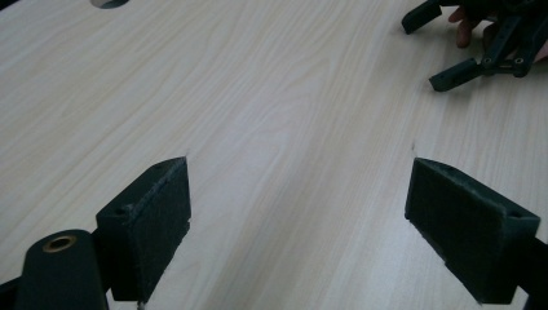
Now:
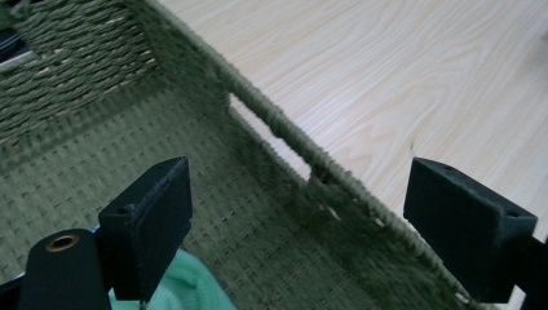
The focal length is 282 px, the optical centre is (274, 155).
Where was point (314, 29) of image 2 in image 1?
[121, 82]
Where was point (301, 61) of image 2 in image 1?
[101, 136]
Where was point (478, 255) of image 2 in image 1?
on the gripper
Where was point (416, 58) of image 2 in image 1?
[254, 93]
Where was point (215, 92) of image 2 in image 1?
out of view
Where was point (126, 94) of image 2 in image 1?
out of view
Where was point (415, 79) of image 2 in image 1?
[254, 123]
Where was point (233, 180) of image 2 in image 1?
out of view
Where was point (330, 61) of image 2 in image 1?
[141, 126]
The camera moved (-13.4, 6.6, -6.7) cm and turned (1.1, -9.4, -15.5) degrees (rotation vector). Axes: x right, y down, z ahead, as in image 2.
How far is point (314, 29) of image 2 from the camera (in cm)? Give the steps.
In image 1: (121, 82)
Lens distortion: small
Without the rotation = (121, 82) rotated by (-1.1, 9.4, 15.5) degrees = (199, 63)
Parallax in x = 199 − 314 = -115 px
Pixels from centre = 199 − 274 = -75 px
Depth = (focal length × move right − pixels from centre × move ahead) / parallax = (282 × (-13.4) − (-75) × (-6.7)) / (-115) = (-3778.8 − 502.5) / (-115) = -4281.3 / (-115) = 37.2 cm
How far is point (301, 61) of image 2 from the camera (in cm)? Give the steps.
In image 1: (101, 136)
Lens distortion: small
Without the rotation = (101, 136) rotated by (-1.1, 9.4, 15.5) degrees = (169, 107)
Parallax in x = 169 − 301 = -132 px
Pixels from centre = 169 − 274 = -105 px
Depth = (focal length × move right − pixels from centre × move ahead) / parallax = (282 × (-13.4) − (-105) × (-6.7)) / (-132) = (-3778.8 − 703.5) / (-132) = -4482.3 / (-132) = 34.0 cm
